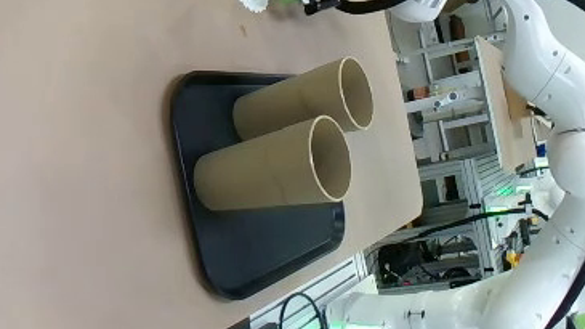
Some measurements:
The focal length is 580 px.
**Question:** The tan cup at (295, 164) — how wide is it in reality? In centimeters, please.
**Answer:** Roughly 7.3 centimetres.

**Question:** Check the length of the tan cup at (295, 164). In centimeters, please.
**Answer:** Roughly 17.4 centimetres.

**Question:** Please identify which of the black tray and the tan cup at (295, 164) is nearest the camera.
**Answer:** The tan cup.

